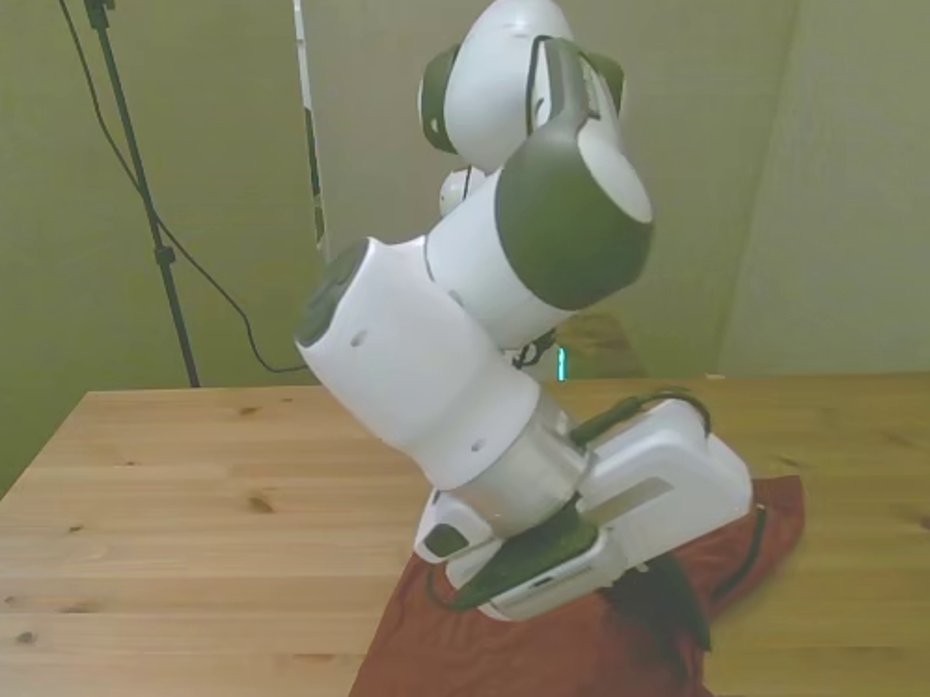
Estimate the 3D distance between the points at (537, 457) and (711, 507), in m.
0.103
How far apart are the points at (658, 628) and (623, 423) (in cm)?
17.0
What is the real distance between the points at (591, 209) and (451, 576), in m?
0.248
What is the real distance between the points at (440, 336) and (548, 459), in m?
0.092
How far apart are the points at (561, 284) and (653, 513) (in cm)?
14.2
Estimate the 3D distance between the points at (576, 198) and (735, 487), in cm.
17.8
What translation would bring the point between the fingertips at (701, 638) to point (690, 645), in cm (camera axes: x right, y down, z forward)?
-1.1, 0.3, -0.9
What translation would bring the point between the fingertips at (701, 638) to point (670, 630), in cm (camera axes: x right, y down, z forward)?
-2.7, -0.9, -1.3
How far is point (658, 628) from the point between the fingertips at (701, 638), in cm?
3.7
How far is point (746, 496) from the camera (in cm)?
40.5
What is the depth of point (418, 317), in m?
0.379
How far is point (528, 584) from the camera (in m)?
0.490
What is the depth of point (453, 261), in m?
0.431
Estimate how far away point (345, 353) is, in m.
0.381
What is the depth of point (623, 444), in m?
0.416
